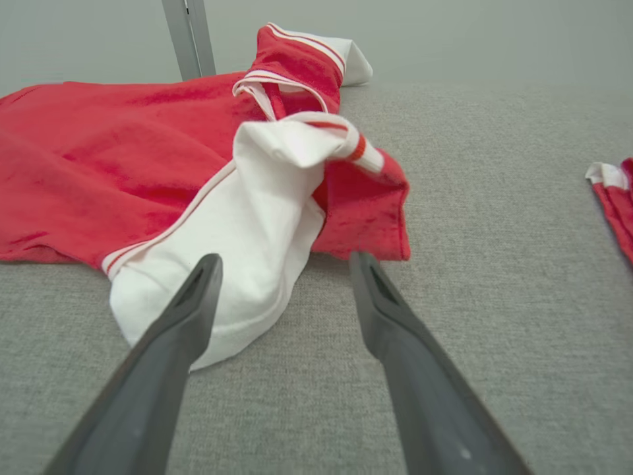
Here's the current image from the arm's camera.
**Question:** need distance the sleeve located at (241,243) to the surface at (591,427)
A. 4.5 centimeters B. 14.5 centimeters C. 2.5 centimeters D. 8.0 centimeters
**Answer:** B

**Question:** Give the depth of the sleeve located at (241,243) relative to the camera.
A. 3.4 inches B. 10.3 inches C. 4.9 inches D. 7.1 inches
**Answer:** C

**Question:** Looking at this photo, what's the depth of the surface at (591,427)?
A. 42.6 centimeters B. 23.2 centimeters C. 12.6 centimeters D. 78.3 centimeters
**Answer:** C

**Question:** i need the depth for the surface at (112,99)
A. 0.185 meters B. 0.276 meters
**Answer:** B

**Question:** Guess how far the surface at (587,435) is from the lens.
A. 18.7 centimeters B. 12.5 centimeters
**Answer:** B

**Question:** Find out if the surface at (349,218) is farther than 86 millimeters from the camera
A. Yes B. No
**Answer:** A

